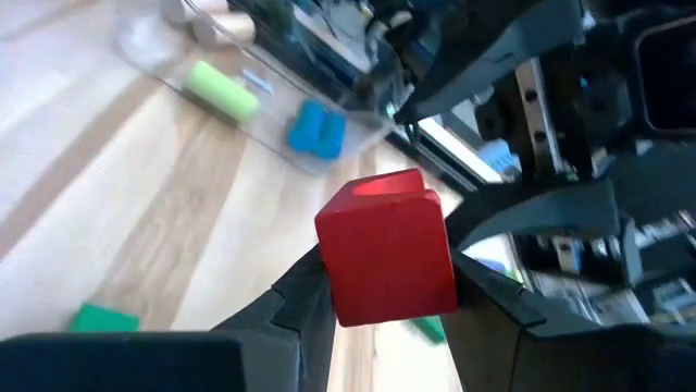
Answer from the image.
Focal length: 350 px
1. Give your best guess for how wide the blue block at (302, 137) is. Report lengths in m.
My estimate is 0.027 metres.
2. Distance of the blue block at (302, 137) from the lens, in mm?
Somewhere near 362 millimetres.
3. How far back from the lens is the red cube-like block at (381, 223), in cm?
It's roughly 8.2 centimetres from the lens.
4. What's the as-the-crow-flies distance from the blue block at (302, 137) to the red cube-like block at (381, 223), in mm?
I'd say 294 millimetres.
